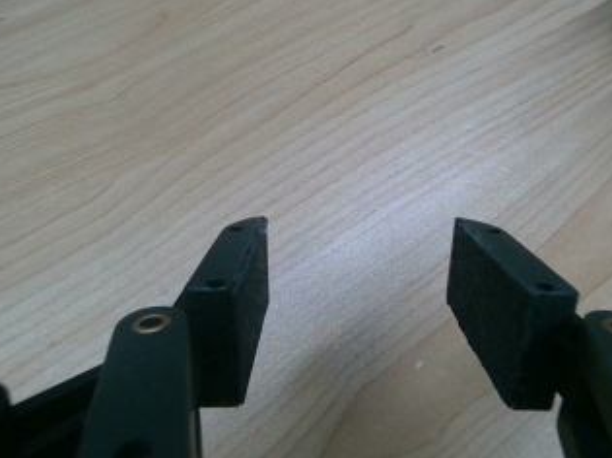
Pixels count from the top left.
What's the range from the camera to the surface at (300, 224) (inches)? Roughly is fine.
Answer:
Roughly 6in.
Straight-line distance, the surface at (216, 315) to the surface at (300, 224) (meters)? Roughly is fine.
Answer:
I'd say 0.08m.
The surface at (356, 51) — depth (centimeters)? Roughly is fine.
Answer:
Looks like 20cm.
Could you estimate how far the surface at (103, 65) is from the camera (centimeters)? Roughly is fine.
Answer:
Maybe 21cm.
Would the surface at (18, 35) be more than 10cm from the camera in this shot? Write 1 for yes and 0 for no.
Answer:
1
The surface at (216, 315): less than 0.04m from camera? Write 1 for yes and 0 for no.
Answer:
0
